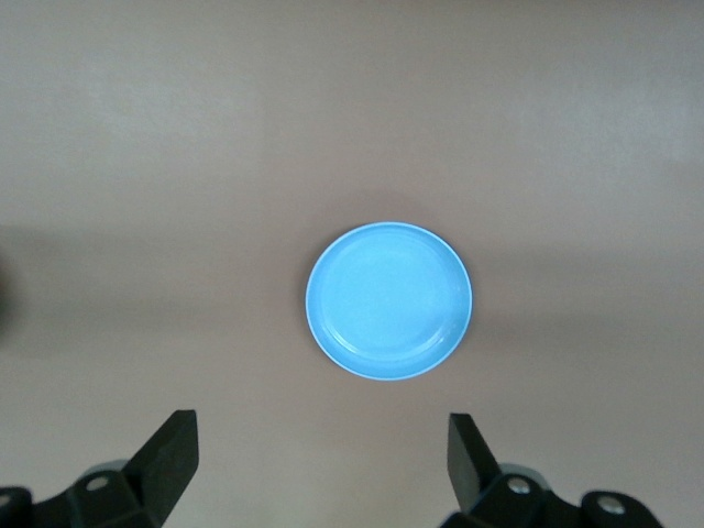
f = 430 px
* **the point at [185, 47] z distance from camera:** 47 centimetres
* **the point at [658, 436] z distance from camera:** 57 centimetres
* **the point at [396, 488] z distance from camera:** 60 centimetres
* **the point at [568, 223] z distance from camera:** 51 centimetres
